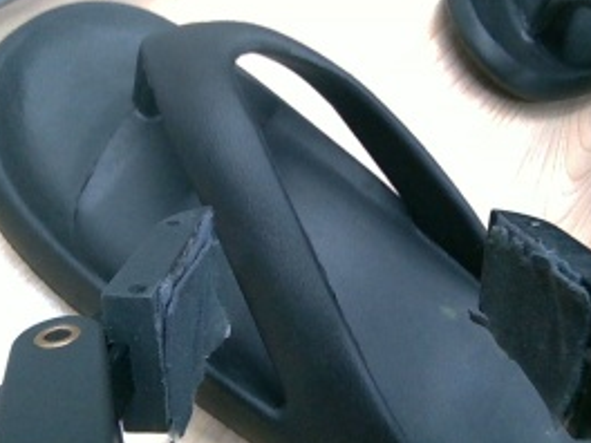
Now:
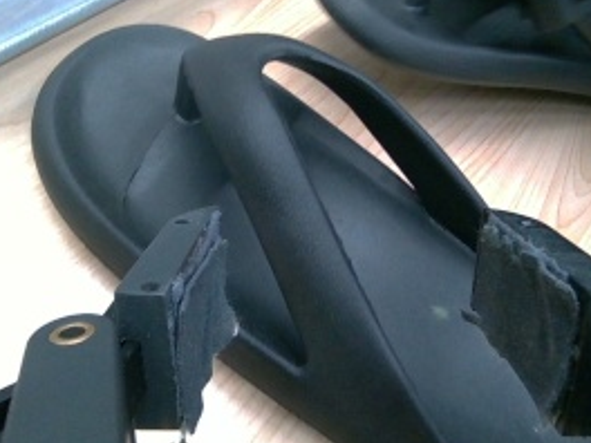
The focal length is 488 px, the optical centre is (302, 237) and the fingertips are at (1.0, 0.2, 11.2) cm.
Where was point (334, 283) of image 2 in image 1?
[314, 310]
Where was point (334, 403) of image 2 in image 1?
out of view
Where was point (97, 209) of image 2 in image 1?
[42, 225]
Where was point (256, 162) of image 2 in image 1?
[224, 169]
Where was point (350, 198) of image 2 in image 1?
[329, 207]
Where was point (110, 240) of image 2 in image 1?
[59, 262]
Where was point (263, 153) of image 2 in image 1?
[232, 159]
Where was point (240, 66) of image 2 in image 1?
[208, 60]
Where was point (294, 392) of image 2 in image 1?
[267, 431]
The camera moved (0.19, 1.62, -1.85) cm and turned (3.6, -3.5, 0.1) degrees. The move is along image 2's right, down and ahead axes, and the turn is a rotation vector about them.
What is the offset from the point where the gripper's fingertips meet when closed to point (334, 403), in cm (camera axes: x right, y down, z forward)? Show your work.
Match in image 1: out of view, so can't triangulate
Depth ≈ 15.2 cm
Right of the camera = (x − centre x) × depth ÷ focal length = (334 − 302) × 15.2 ÷ 488 = 1.0 cm
Down from the camera = (y − centre y) × depth ÷ focal length = (403 − 237) × 15.2 ÷ 488 = 5.2 cm
From the fingertips = (right, down, depth) − fingertips = (1.0, 5.2, 15.2) − (1.0, 0.2, 11.2) = (0.0, 5.0, 4.0) cm
Between the fingers? no
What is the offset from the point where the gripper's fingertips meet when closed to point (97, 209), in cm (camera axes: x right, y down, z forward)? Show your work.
Match in image 1: (42, 225)
Lens distortion: small
Corrected for the turn = (42, 225) rotated by (-3.6, 3.5, -0.1) degrees = (79, 256)
Parallax in y = 256 − 209 = 47 px
Pixels from centre = 256 − 237 = 19 px
Depth = (focal length × move down − pixels from centre × move ahead) ÷ parallax = (488 × 1.62 − 19 × (-1.85)) ÷ 47 = (790.56 − (-35.15)) ÷ 47 = 825.71 ÷ 47 = 17.6 cm
Right of the camera = (x − centre x) × depth ÷ focal length = (97 − 302) × 17.6 ÷ 488 = -7.4 cm
Down from the camera = (y − centre y) × depth ÷ focal length = (209 − 237) × 17.6 ÷ 488 = -1.0 cm
From the fingertips = (right, down, depth) − fingertips = (-7.4, -1.0, 17.6) − (1.0, 0.2, 11.2) = (-8.4, -1.2, 6.4) cm
Between the fingers? no
